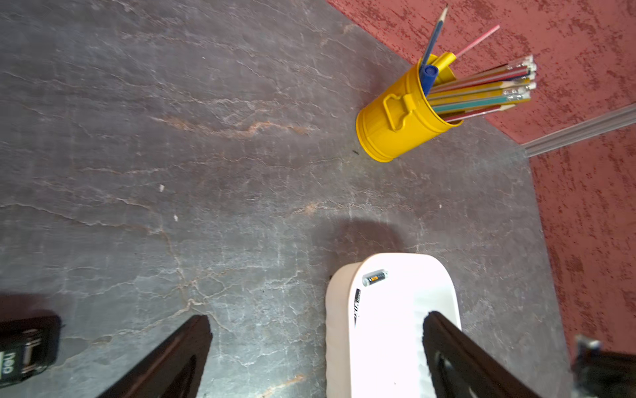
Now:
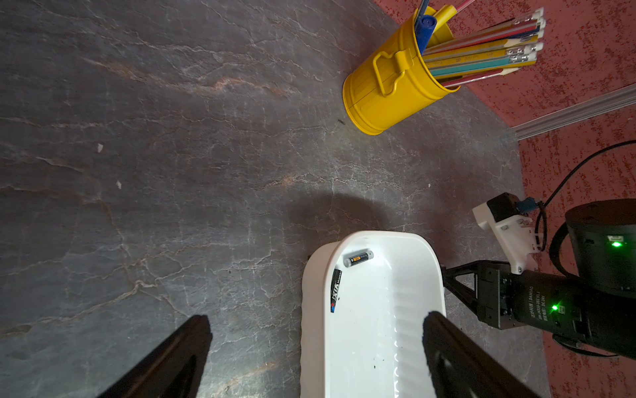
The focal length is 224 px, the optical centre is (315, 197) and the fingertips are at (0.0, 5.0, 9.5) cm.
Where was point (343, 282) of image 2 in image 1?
[363, 300]
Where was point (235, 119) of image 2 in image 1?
[265, 156]
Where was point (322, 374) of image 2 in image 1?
[348, 384]
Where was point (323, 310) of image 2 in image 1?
[347, 326]
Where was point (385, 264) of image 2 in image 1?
[402, 283]
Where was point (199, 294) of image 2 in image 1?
[238, 311]
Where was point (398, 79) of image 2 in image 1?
[407, 117]
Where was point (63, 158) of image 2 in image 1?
[135, 198]
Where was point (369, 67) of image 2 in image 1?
[380, 105]
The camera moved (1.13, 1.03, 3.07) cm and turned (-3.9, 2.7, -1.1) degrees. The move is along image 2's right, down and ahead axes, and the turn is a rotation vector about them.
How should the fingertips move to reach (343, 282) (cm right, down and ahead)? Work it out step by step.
In image 1: (363, 300)
Lens distortion: small
With the camera's turn undone = (363, 300) rotated by (3.9, -2.7, 1.1) degrees = (349, 282)
Shift in x = 349 - 343 = 6 px, too small to triangulate
Estimated depth ≈ 26.1 cm
Right of the camera ≈ 3.3 cm
Down from the camera ≈ 9.2 cm
From the fingertips = (right, down, depth) - fingertips = (3.3, 9.2, 26.1) - (0.0, 5.0, 9.5) = (3.3, 4.2, 16.6) cm
Is that point where the fingertips would close? no
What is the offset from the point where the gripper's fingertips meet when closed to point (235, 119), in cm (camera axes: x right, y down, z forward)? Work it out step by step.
In image 1: (265, 156)
Lens distortion: small
With the camera's turn undone = (265, 156) rotated by (3.9, -2.7, 1.1) degrees = (254, 138)
Shift in x = 254 - 235 = 19 px
Pixels from centre = 254 - 315 = -61 px
Depth = (focal length * move right - pixels from centre * move ahead) / shift = (224 * 1.13 - (-61) * 3.07) / 19 = (253.12 - (-187.27)) / 19 = 440.39 / 19 = 23.2 cm
Right of the camera ≈ -8.4 cm
Down from the camera ≈ -7.6 cm
From the fingertips = (right, down, depth) - fingertips = (-8.4, -7.6, 23.2) - (0.0, 5.0, 9.5) = (-8.4, -12.6, 13.7) cm
Is that point where the fingertips would close? no
